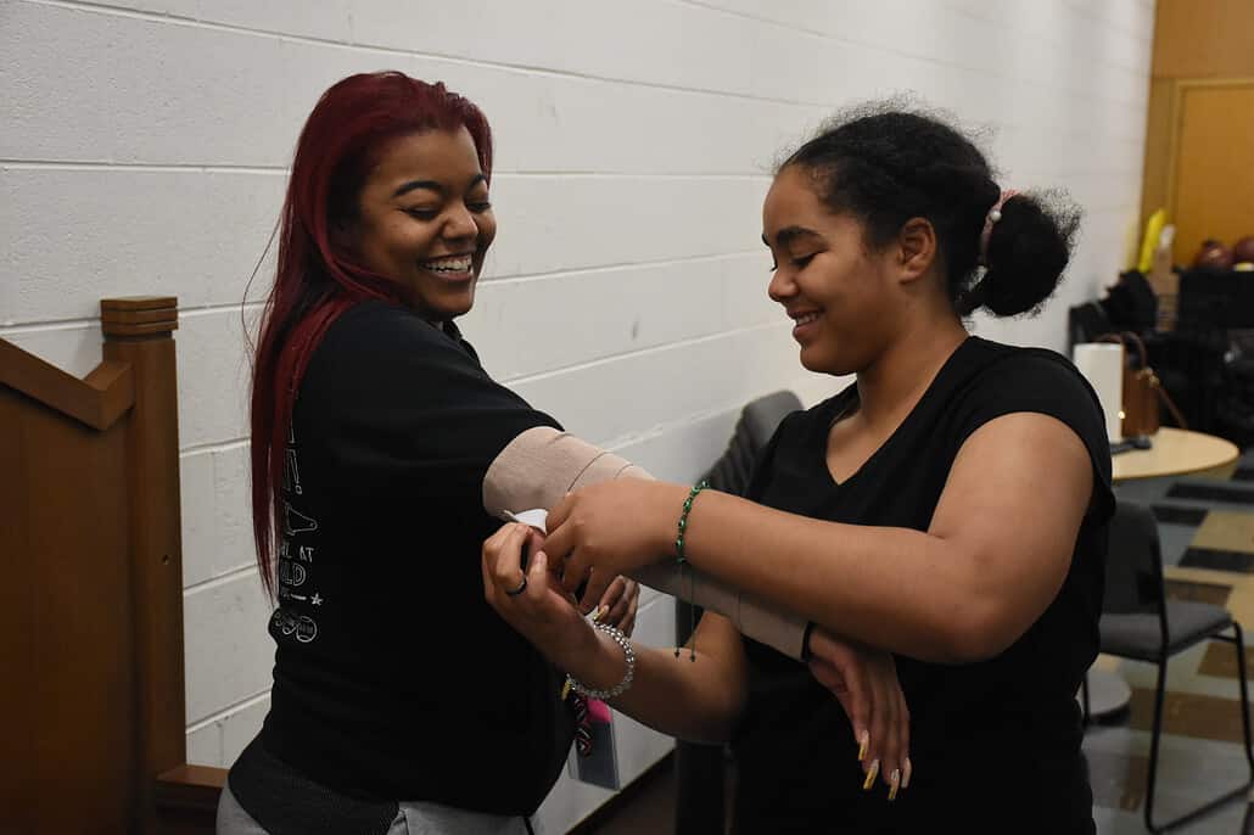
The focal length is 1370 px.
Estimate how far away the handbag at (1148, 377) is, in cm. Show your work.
Opposite edges: (1108, 331), (1150, 435)
Actual span ~ 34.6 cm
Apparent span = sqrt((1150 - 1108)**2 + (435 - 331)**2) = 112 px
Distance from the camera = focal length * actual span / apparent span = 1370 * 34.6 / 112 = 423.2 cm
